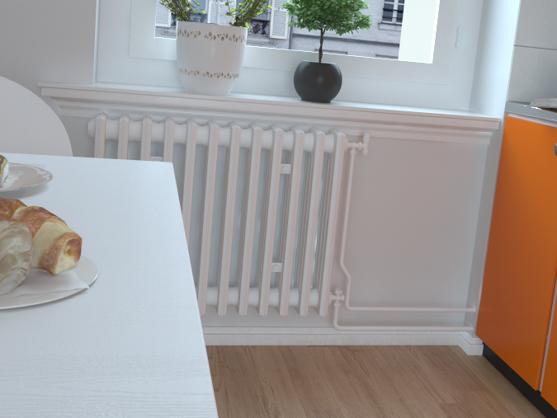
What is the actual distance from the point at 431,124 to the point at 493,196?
325mm

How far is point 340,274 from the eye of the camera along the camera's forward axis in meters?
2.44

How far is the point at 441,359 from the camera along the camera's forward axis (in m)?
2.43

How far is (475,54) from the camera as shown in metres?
2.53

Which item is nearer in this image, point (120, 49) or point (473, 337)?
point (120, 49)

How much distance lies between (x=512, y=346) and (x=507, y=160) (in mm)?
576

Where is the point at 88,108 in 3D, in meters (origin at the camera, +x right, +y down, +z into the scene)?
(-0.55, -0.30, 2.16)

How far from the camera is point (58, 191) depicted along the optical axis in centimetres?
93

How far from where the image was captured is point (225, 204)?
2.22 m

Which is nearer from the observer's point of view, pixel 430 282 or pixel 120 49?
pixel 120 49

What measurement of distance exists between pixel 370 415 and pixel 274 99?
0.97m

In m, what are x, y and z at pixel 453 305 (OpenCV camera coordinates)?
(0.61, 0.33, 2.54)

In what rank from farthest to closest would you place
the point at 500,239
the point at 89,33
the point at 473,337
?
1. the point at 473,337
2. the point at 500,239
3. the point at 89,33

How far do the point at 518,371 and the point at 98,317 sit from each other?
1.89 meters

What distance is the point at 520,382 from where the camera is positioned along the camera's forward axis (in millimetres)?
2234

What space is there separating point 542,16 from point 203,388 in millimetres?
2134

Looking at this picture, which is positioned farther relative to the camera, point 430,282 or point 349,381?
point 430,282

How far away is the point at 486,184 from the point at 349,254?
517mm

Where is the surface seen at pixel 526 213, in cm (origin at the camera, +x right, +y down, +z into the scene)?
(74, 1, 216)

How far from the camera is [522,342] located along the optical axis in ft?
7.10

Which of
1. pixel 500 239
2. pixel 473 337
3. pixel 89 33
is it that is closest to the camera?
pixel 89 33

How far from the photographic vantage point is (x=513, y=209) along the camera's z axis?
2.24 meters

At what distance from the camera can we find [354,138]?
234 centimetres
